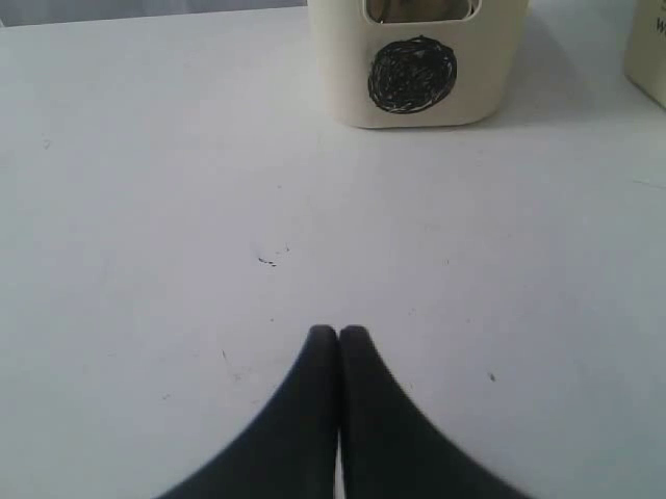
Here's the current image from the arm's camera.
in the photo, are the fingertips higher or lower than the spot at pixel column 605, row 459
Higher.

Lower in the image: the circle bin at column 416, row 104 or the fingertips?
The fingertips.

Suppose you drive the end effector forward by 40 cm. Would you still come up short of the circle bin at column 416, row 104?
No.

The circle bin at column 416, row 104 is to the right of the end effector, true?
Yes.

